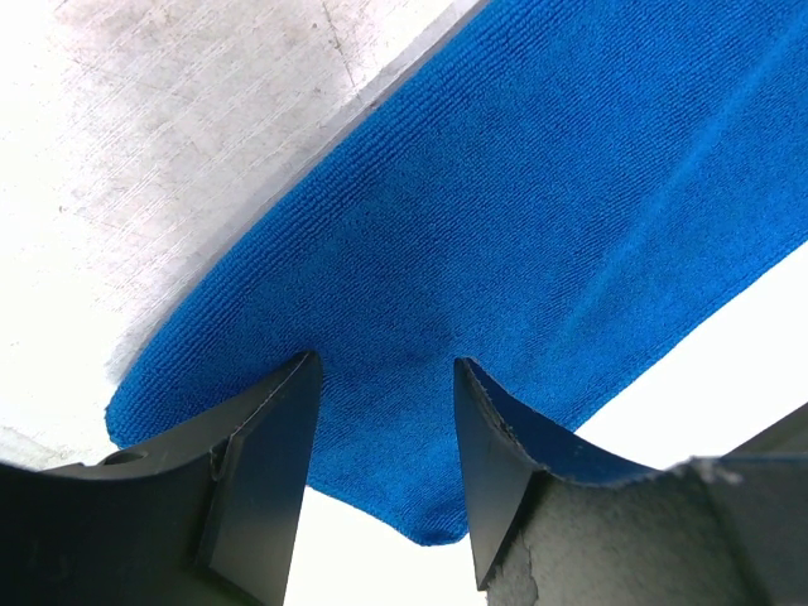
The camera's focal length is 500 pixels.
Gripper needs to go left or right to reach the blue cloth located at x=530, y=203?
right
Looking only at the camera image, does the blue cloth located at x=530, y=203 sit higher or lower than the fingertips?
higher
